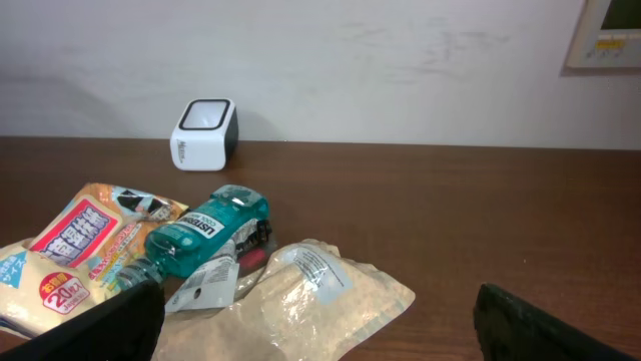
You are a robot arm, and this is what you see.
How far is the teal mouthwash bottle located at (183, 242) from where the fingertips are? It's 26.6 cm.
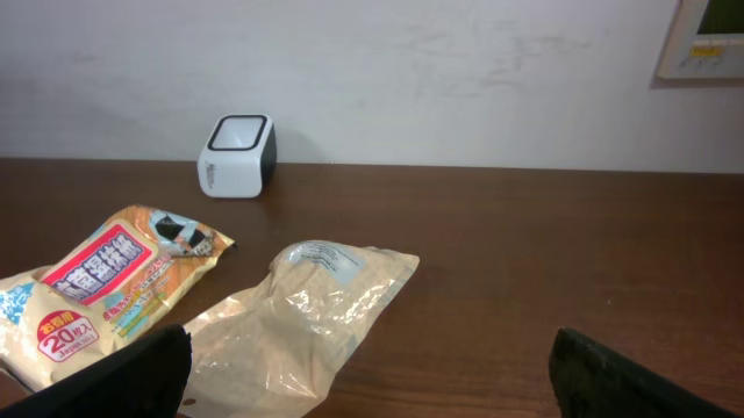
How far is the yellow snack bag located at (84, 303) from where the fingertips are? It's 31.1 cm.
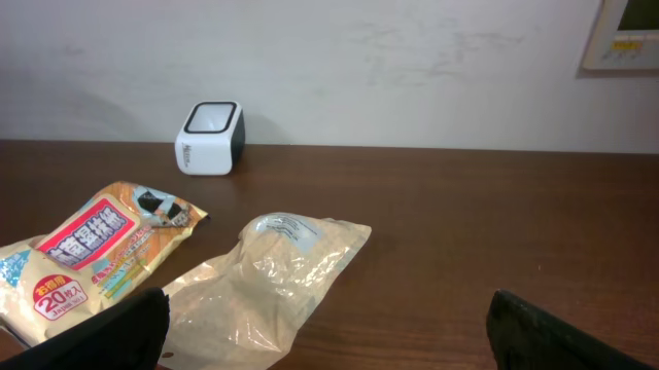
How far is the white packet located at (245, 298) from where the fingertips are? It's 21.4 cm.
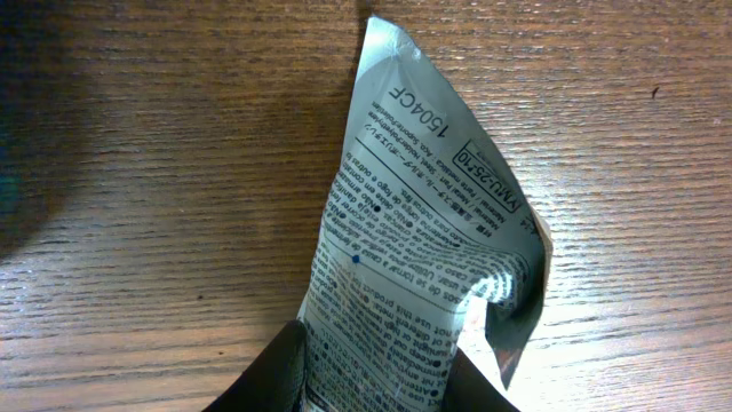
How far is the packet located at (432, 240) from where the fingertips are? It's 3.6 cm.
